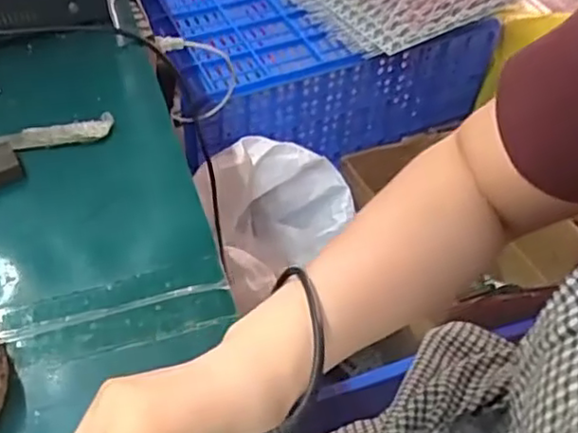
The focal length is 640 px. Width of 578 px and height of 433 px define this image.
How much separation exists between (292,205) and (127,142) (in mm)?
574

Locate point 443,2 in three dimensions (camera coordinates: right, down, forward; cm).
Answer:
(25.1, -35.7, 115.0)

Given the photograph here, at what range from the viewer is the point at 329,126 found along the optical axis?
1182 mm

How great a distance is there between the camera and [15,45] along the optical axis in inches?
21.04

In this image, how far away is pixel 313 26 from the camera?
115.4 centimetres

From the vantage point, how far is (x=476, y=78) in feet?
4.163

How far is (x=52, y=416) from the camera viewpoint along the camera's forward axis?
1.050 ft

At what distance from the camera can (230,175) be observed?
910 millimetres

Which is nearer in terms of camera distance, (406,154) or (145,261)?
(145,261)

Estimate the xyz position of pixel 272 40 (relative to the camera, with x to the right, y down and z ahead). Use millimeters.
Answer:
(-33, -305, 1137)

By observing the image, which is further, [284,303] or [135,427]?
[284,303]

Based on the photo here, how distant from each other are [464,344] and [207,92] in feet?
2.111

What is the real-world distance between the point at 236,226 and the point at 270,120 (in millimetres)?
256

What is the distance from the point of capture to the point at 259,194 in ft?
3.192

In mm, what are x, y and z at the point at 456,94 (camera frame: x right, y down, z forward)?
(303, -226, 1276)

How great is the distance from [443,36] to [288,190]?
39.8 centimetres

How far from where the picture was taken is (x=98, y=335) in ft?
1.175

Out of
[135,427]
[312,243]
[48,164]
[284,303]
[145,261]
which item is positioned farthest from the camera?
[312,243]

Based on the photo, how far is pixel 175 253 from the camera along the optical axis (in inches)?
15.82

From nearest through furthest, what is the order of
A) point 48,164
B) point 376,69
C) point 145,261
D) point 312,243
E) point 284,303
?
point 284,303, point 145,261, point 48,164, point 312,243, point 376,69

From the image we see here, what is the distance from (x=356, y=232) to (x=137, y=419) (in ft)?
0.575

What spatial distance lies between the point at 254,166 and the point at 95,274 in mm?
590

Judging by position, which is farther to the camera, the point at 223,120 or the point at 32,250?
the point at 223,120
